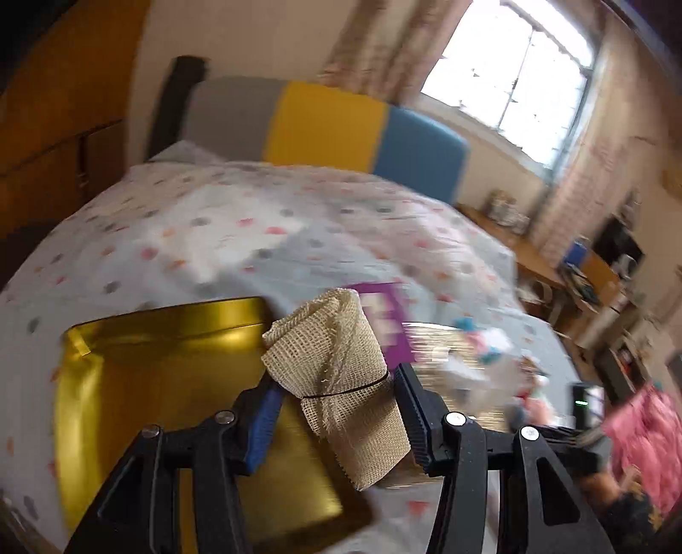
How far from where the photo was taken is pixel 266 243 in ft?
1.59

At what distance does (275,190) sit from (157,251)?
37.4 centimetres

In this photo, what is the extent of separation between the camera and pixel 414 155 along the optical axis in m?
0.86

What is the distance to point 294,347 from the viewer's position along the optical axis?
109mm

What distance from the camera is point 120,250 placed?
34.7cm

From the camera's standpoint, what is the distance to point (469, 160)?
112.7cm

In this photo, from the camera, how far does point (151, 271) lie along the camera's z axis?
0.35m

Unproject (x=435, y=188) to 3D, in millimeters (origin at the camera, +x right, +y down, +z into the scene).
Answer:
(386, -435, 928)

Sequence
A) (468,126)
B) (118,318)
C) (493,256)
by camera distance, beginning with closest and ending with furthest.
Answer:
(118,318) → (493,256) → (468,126)

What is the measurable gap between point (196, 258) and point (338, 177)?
619 millimetres

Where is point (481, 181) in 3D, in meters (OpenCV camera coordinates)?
(0.788, -0.644, 1.195)

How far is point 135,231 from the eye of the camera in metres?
0.38

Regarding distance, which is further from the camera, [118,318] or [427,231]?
[427,231]

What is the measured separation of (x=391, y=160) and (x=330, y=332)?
93.4cm

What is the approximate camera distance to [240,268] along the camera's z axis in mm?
415

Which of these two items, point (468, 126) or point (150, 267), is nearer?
point (150, 267)

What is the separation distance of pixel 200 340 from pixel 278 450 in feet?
0.56

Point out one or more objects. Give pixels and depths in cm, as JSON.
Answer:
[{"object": "open gold tin", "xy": [141, 384], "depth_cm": 23.1}]
